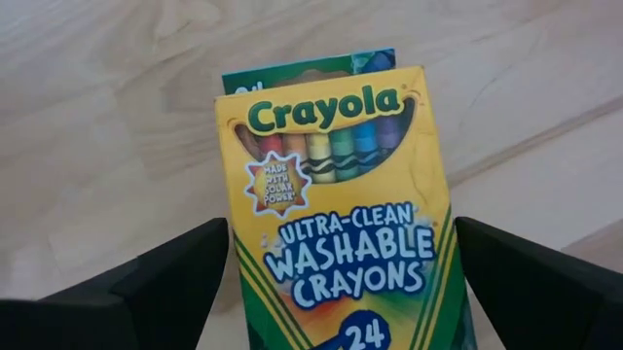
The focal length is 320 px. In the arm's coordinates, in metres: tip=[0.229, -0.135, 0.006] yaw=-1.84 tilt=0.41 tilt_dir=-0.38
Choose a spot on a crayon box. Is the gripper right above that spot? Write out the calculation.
Crayon box: at (335, 194)
Spot straight below the gripper: (343, 233)
Error right in the image ≈ -0.005 m
Error up in the image ≈ 0.013 m
Image right, in the arm's axes = (cos(yaw), sin(yaw)) = (cos(-1.84), sin(-1.84)) = (-0.266, -0.964)
Image up, in the arm's axes = (-sin(yaw), cos(yaw)) = (0.964, -0.266)
Move = error right × image right + error up × image up = -0.005 × (-0.266, -0.964) + 0.013 × (0.964, -0.266) = (0.014, 0.001) m
Target = tip + move = (0.229, -0.135) + (0.014, 0.001) = (0.243, -0.134) m
Length of the move = √(0.014² + 0.001²) = 0.014 m
Lined up (within 0.02 m)? 0.014 < 0.02, so yes
